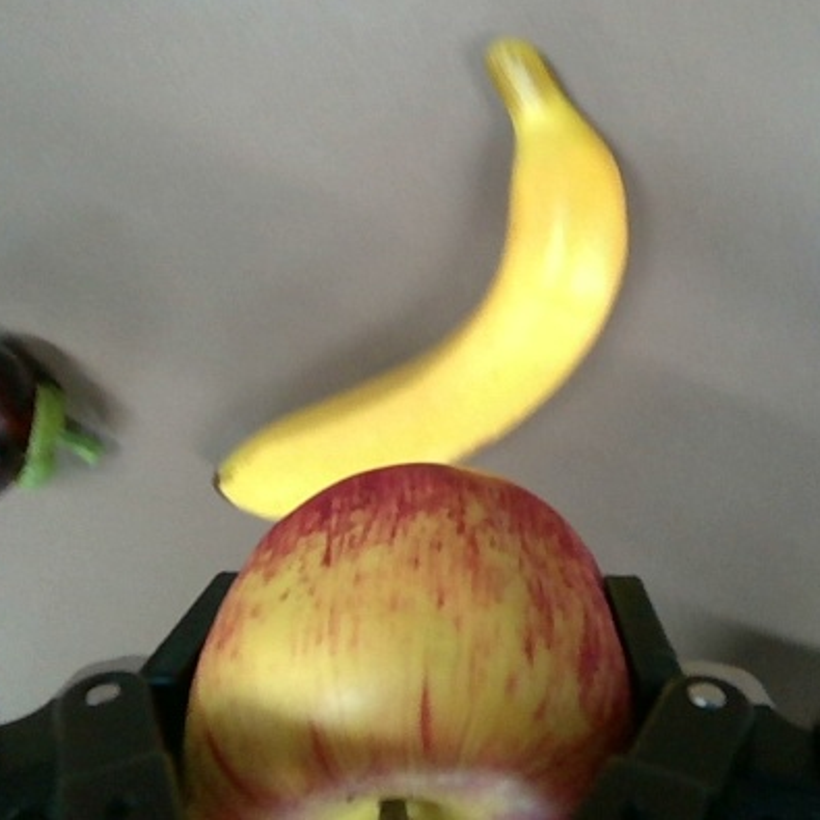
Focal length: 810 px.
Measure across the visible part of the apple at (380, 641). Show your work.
Real span ≈ 6.1 cm
Edges: (206, 641), (619, 641)
Span in pixels = 619 - 206 = 413 px
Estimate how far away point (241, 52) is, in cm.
26.7
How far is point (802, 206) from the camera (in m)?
0.270
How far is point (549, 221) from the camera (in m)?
0.245
